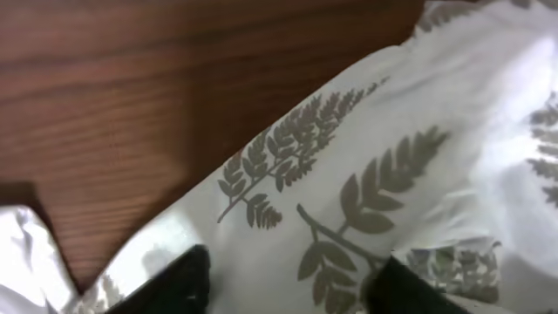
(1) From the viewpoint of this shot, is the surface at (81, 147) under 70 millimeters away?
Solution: no
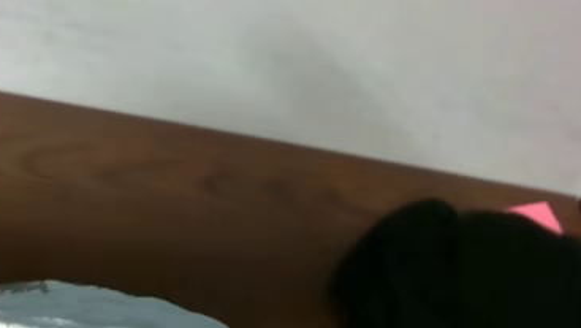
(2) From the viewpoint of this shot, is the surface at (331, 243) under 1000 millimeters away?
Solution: yes
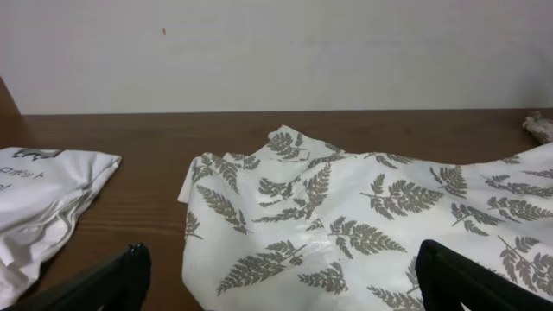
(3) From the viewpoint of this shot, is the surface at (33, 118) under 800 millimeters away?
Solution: yes
